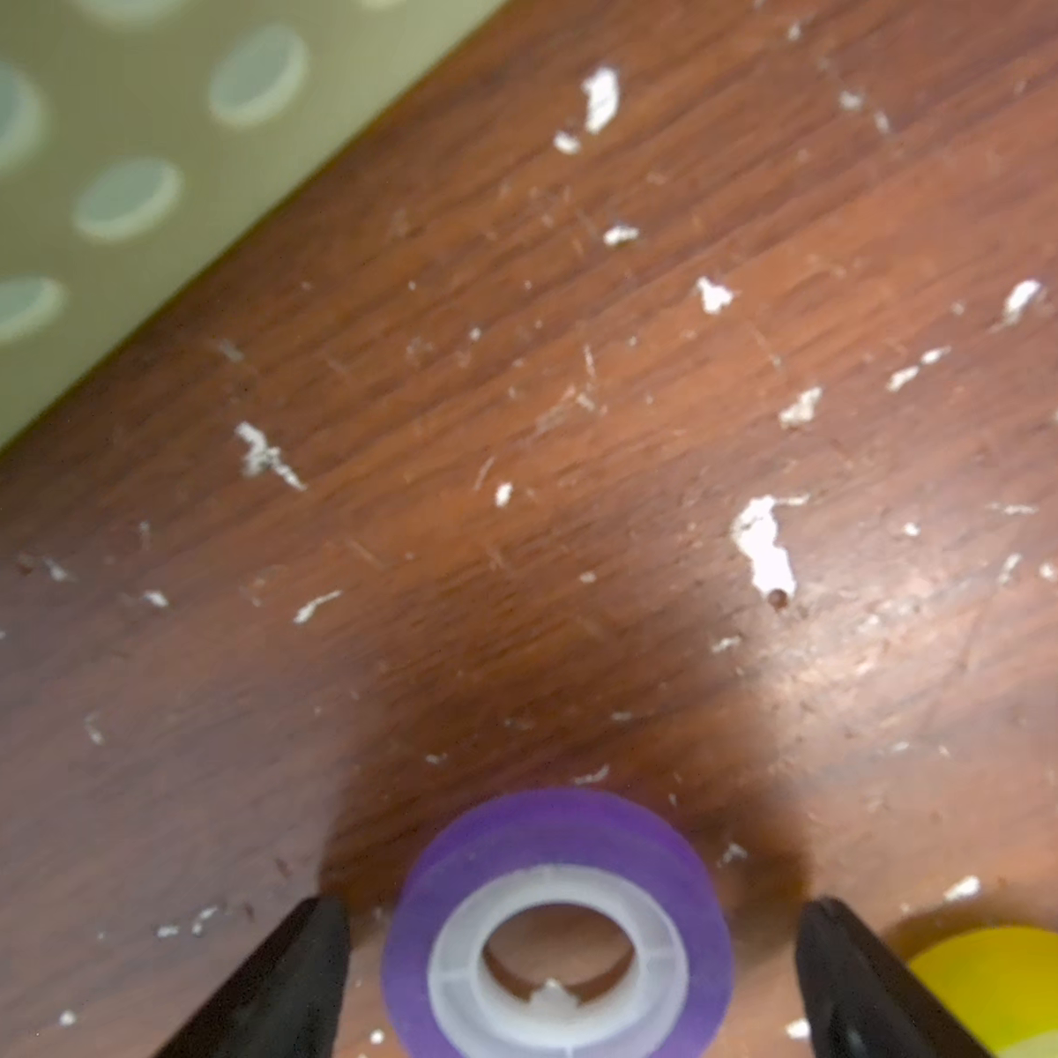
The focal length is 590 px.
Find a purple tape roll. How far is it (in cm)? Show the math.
Pixel: (549, 846)
Edge pixels: (391, 923), (725, 923)
Span in pixels = 725 − 391 = 334 px
Actual span ≈ 4.7 cm
Depth = focal length × actual span ÷ span in pixels = 590 × 4.7 ÷ 334 = 8.3 cm
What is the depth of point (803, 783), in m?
0.093
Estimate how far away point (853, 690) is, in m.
0.090
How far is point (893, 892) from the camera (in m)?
0.099
